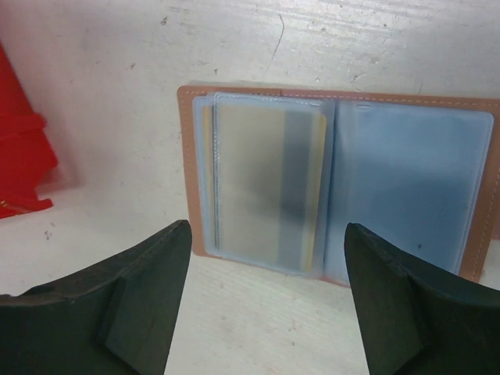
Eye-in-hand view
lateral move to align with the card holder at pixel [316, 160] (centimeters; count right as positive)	2.3
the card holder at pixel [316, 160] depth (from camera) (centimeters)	16.2
